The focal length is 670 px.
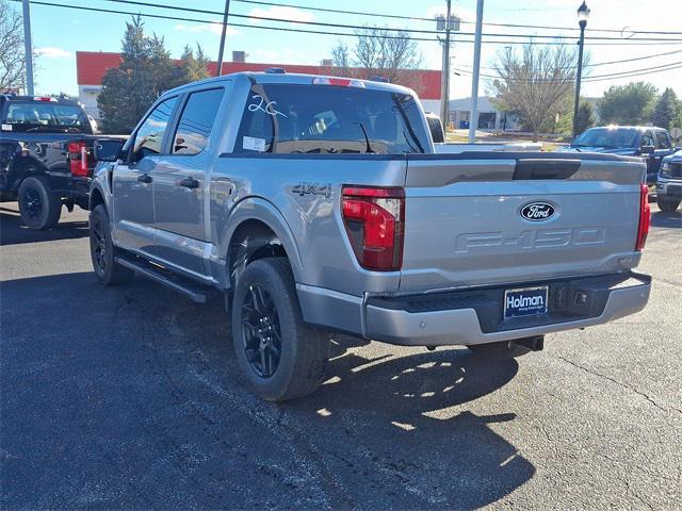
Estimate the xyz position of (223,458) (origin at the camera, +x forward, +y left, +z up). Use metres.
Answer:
(3.59, 0.63, -1.09)

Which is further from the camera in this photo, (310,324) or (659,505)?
(310,324)

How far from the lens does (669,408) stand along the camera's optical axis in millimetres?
4328

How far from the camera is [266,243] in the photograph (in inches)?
172

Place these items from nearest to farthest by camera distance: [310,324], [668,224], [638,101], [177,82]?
[310,324] → [668,224] → [177,82] → [638,101]

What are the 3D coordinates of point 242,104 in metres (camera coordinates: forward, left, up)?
(4.91, 0.72, 1.11)

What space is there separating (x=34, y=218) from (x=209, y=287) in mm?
7220

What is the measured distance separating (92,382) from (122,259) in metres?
2.35

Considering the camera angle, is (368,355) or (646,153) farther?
(646,153)

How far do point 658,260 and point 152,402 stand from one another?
7.82m

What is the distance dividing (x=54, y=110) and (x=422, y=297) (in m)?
10.5

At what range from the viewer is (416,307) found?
3490 millimetres

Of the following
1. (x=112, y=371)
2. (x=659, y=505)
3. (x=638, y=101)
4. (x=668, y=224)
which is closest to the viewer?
(x=659, y=505)

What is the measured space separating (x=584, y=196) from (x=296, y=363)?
196 cm

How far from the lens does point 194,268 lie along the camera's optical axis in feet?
17.5

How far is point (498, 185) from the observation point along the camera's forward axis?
3.64 meters

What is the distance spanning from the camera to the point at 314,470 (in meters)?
3.48

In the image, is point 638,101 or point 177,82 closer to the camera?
point 177,82

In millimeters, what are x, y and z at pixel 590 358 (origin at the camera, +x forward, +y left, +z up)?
(5289, -1974, -812)

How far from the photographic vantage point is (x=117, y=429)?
154 inches

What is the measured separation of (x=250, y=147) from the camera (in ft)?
16.1

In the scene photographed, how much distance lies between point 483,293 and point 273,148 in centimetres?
200

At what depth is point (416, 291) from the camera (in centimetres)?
357
